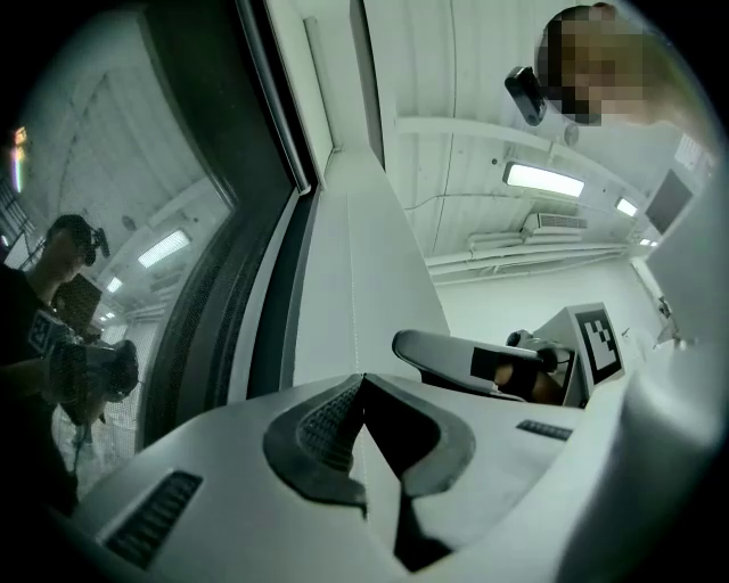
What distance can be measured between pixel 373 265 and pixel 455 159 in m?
1.523

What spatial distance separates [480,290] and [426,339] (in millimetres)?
2327

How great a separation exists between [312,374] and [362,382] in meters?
0.164

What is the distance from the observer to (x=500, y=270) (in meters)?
1.980

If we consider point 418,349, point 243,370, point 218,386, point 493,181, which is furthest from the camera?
point 493,181

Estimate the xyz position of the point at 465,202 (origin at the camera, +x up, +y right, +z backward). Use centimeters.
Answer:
(89.8, 101.7, -148.8)

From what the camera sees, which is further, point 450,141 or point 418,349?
point 450,141

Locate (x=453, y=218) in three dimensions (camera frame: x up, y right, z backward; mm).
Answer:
(778, 953, -1646)

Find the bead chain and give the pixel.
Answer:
[354, 312]

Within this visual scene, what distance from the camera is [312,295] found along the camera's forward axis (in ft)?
0.996

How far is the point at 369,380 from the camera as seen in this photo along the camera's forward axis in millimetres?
95

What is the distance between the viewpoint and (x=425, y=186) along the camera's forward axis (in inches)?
53.52

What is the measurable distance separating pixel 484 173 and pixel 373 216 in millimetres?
1624

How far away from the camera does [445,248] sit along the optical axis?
6.617ft

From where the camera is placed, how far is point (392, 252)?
13.37 inches

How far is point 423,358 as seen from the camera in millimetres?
106

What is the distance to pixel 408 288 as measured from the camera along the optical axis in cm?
28.7

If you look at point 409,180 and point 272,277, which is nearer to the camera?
point 272,277
